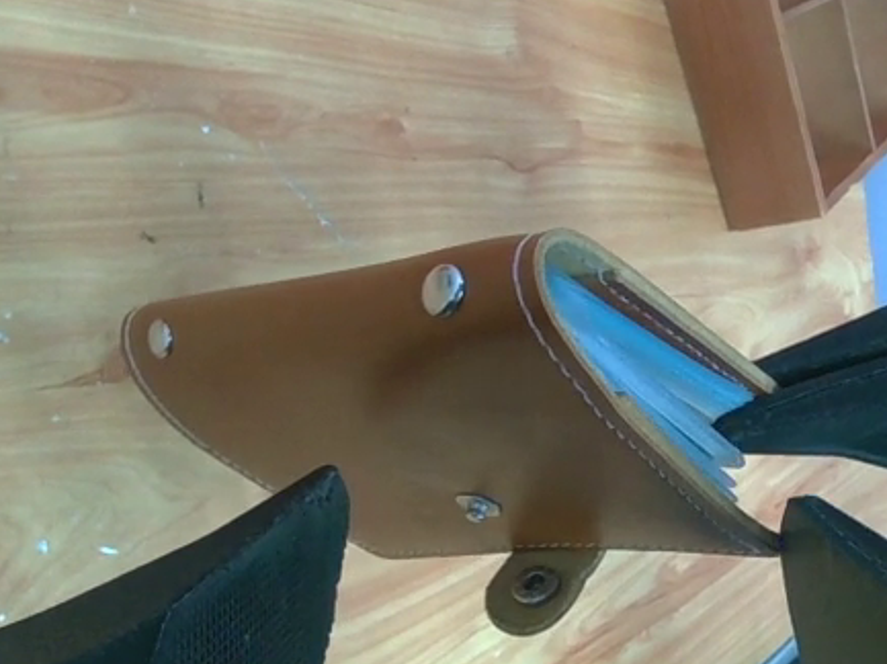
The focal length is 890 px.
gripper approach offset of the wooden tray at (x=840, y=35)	0.348 m.
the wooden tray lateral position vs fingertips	0.130 m to the right.
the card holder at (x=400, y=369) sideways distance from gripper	0.025 m to the left.
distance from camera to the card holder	0.135 m.
